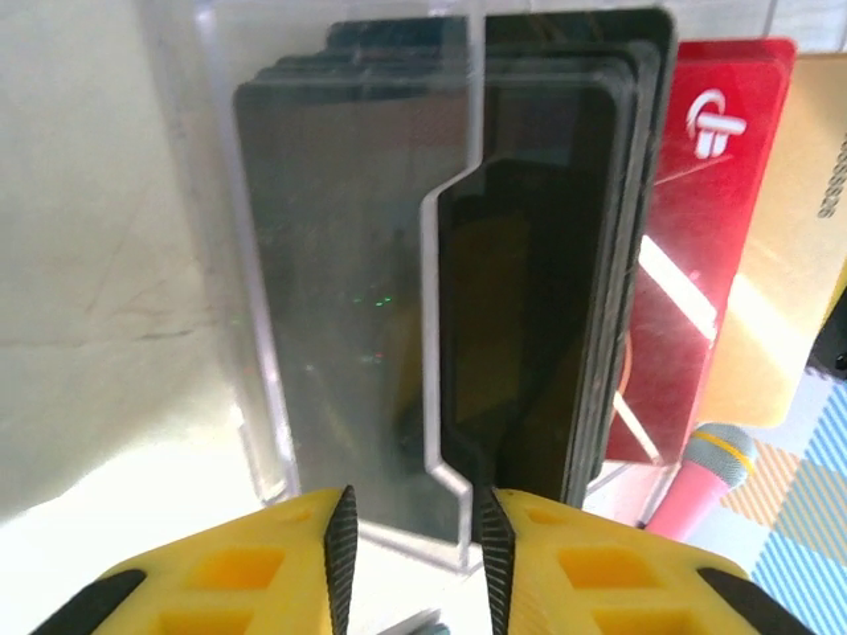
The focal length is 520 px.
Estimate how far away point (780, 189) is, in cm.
11.1
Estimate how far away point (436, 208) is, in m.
0.08
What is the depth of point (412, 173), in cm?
7.6
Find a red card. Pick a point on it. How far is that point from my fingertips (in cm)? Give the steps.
Where the fingertips would meet: at (420, 515), depth ≈ 9.3 cm
Red card: at (731, 85), depth ≈ 8.9 cm
Forward = object depth − fingertip depth = 8.9 − 9.3 = -0.4 cm
Right of the fingertips ≈ 5.4 cm
Down from the fingertips ≈ -7.6 cm
Distance = √(forward² + right² + down²) = √((-0.4)² + 5.4² + (-7.6)²) = 9.3 cm
